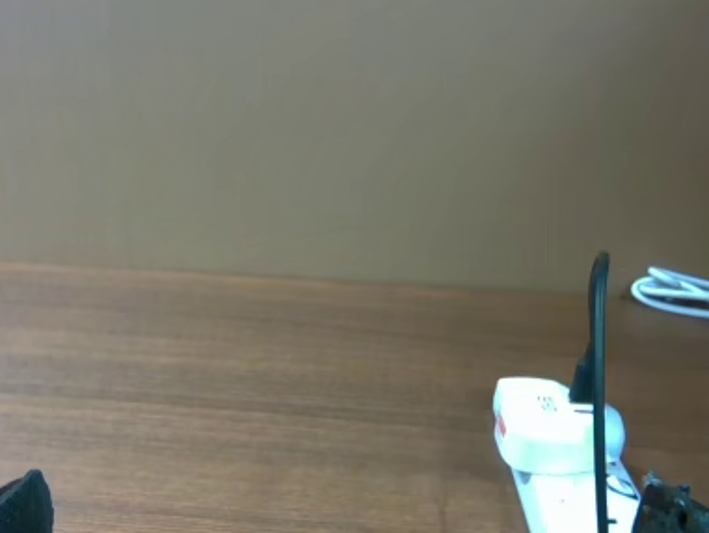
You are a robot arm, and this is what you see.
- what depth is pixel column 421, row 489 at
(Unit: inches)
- around 14.4 in
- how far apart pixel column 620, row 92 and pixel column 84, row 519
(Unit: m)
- around 0.567 m
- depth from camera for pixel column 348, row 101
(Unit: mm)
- around 583 mm
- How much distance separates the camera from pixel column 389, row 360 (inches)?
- around 19.8 in
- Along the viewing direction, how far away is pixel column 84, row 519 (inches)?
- around 12.8 in
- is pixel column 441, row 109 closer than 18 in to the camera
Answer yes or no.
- no
